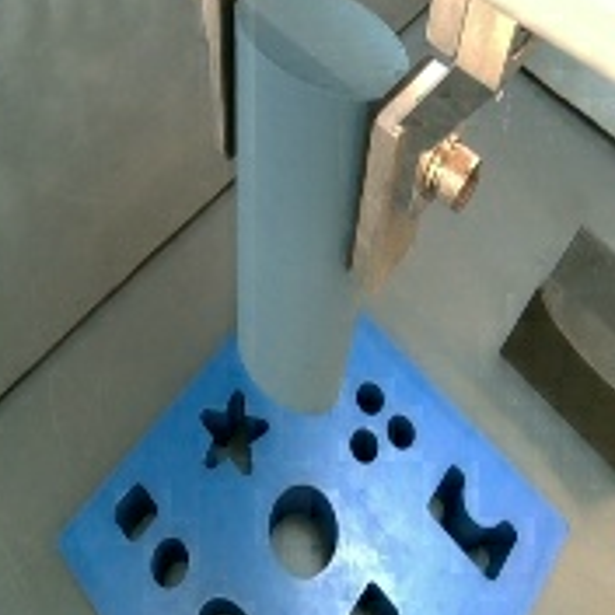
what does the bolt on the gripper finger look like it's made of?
Metal, by the look of it

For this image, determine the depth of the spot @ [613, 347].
Approx. 45.8 cm

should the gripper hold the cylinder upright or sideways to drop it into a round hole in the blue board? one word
Upright

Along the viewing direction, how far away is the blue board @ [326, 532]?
Approx. 38.1 cm

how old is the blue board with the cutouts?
Can't tell its age from the photo.

